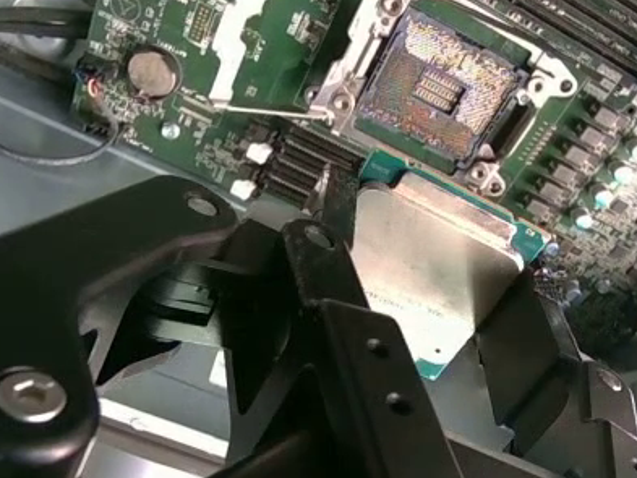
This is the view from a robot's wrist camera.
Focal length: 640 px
Q: What's the front-to-back distance from pixel (x=83, y=271) to pixel (x=290, y=253), relative to the camera?
A: 0.023 meters.
Q: Which sits in front relative to the camera, pixel (x=230, y=34) or pixel (x=384, y=162)?
A: pixel (x=230, y=34)
B: pixel (x=384, y=162)
A: B
Q: By what amount is pixel (x=33, y=130) deeper than pixel (x=269, y=477)?
A: 0.223 meters
B: 0.399 meters
A: A
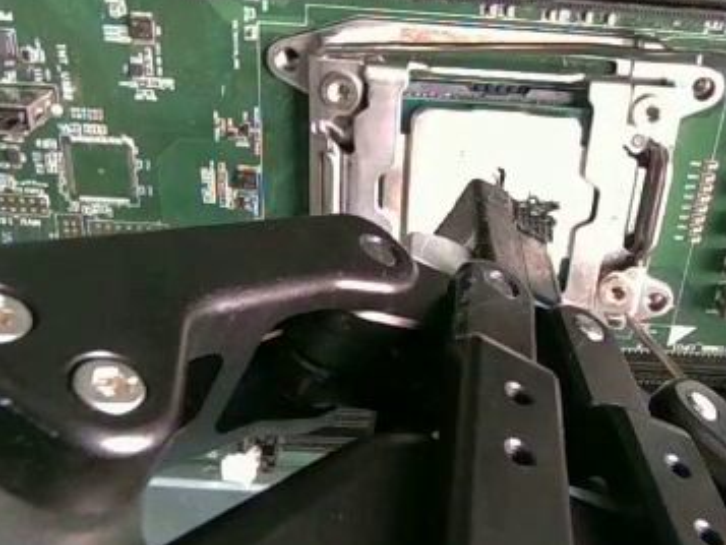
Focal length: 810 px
Q: What's the front-to-back distance from pixel (x=338, y=304) to pixel (x=674, y=66), relative to the camera?
A: 0.067 meters
B: 0.129 meters
A: A
Q: Which sits in front relative to the camera, pixel (x=285, y=9) or pixel (x=548, y=346)?
A: pixel (x=548, y=346)
B: pixel (x=285, y=9)
A: A
Q: By what amount is pixel (x=5, y=179) deeper than pixel (x=403, y=289)?
A: 0.303 meters
B: 0.203 meters
C: 0.135 meters
D: 0.091 meters
A: D
